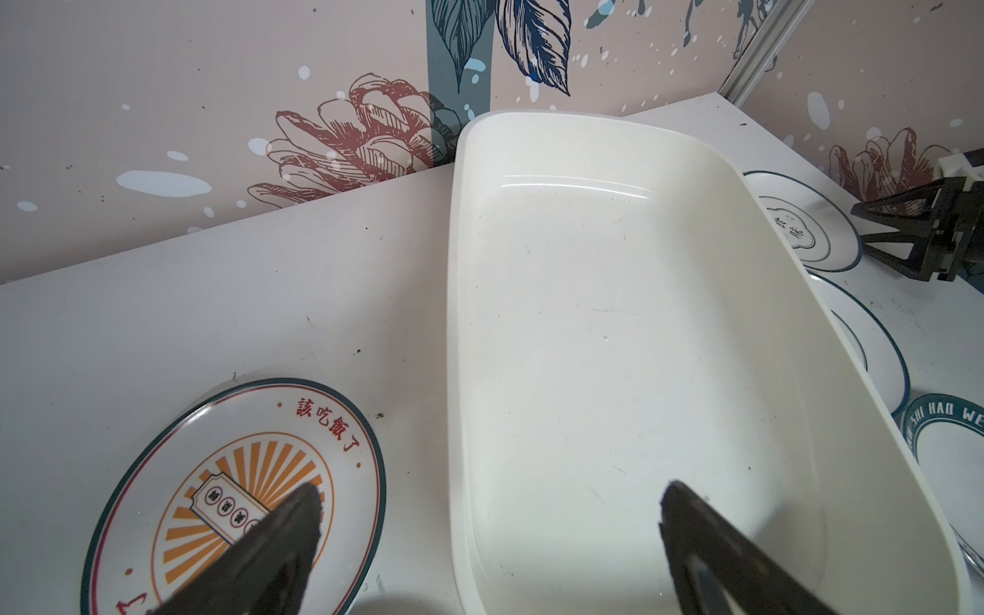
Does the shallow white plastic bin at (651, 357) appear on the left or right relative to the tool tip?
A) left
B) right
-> B
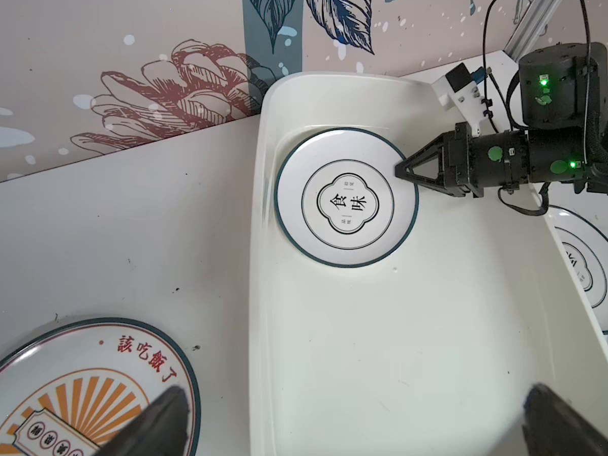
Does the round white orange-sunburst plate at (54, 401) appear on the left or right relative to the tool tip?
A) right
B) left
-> B
